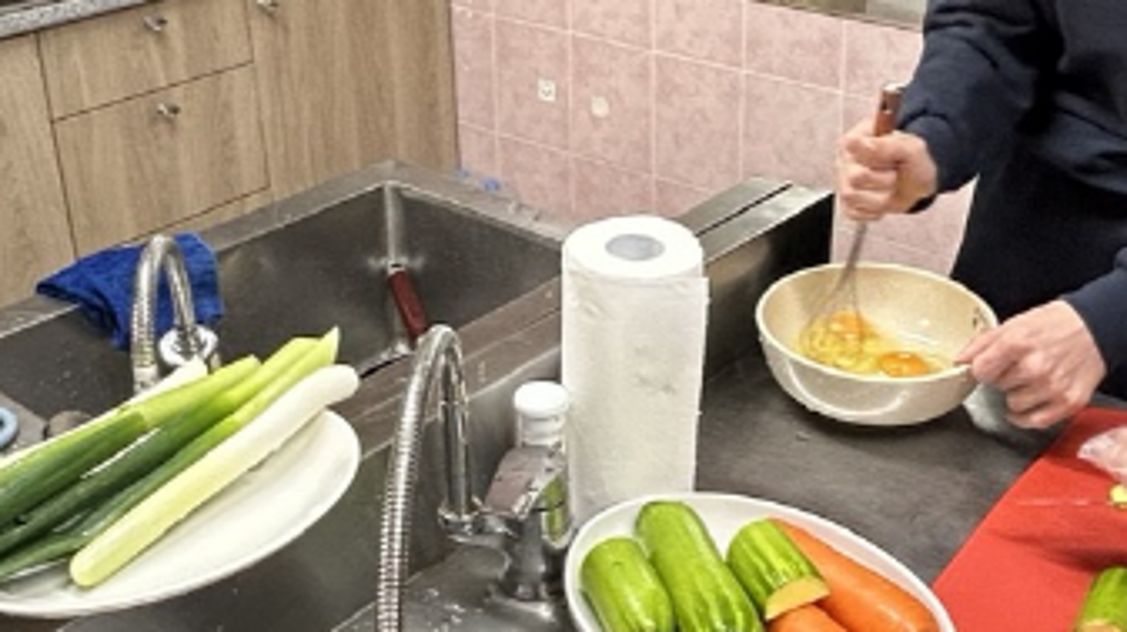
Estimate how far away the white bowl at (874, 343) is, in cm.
132.1
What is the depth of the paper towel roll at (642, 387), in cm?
101.2
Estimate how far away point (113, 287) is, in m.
1.44
